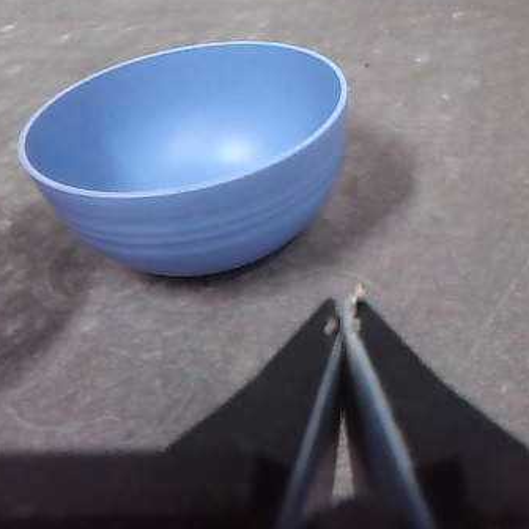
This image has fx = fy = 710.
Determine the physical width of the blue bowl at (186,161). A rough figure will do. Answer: 125 millimeters
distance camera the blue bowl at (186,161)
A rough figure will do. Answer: 387 millimeters
